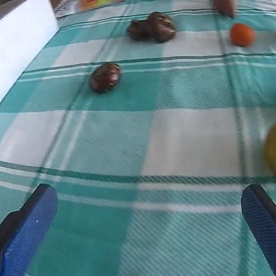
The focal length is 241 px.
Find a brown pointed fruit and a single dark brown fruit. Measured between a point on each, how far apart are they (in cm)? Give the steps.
Brown pointed fruit: pixel (224, 2), depth ≈ 36.6 cm
Single dark brown fruit: pixel (105, 77), depth ≈ 25.7 cm
Difference in the image plane ≈ 23.8 cm
Depth difference = 36.6 − 25.7 = 10.9 cm
Distance = √(difference in the image plane² + depth difference²) = √(23.8² + 10.9²) = 26.2 cm
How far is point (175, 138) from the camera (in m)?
0.208
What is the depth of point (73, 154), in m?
0.217
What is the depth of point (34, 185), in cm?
19.7
